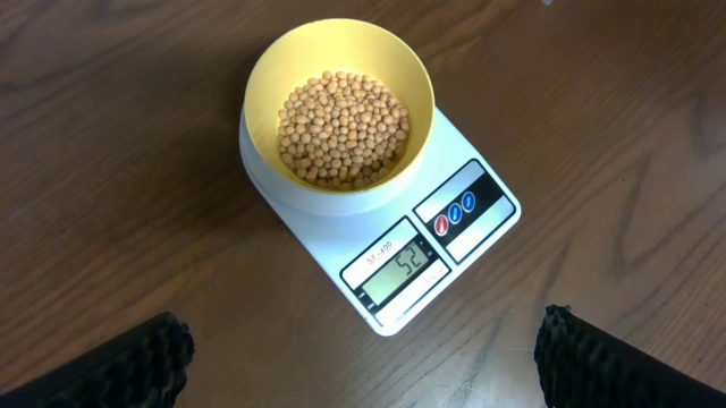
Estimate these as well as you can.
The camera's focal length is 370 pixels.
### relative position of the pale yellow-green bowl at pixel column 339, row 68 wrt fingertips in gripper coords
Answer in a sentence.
I'd say 0.020m to the left, 0.043m up and 0.222m forward.

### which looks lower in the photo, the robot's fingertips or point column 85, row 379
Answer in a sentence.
Point column 85, row 379 is lower in the photo.

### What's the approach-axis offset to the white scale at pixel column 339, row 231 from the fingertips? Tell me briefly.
About 0.166m, forward only.

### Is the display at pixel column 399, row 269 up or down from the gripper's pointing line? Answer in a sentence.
In gripper coordinates, the vertical direction toward the display at pixel column 399, row 269 is down.

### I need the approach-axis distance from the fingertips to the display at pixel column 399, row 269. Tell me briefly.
The display at pixel column 399, row 269: 0.155m.

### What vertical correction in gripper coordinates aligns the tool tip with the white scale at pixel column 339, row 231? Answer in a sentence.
The up/down offset of the white scale at pixel column 339, row 231 from the tool axis, in gripper coordinates, is 0.066m down.

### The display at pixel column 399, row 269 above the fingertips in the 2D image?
Yes.

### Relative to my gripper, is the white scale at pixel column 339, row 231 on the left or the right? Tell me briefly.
Left, no doubt.

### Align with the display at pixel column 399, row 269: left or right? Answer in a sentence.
The answer is right.

